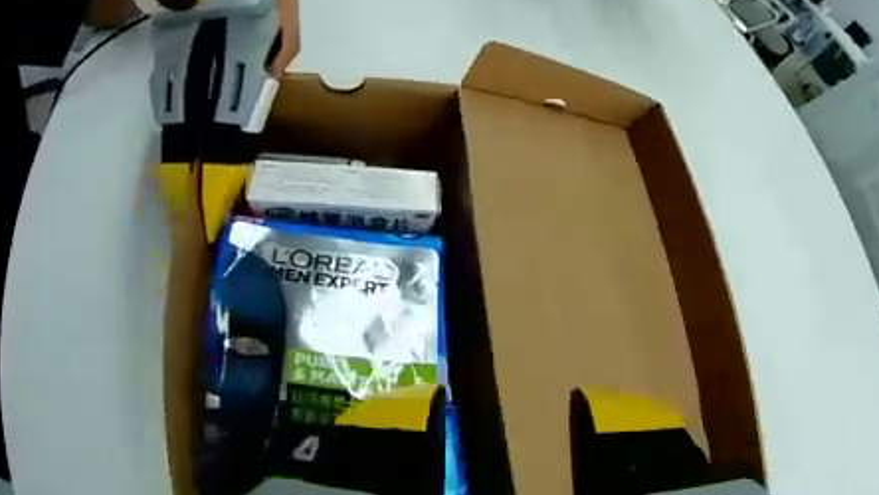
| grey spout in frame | no |
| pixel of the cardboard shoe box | column 699, row 254 |
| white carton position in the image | column 343, row 189 |
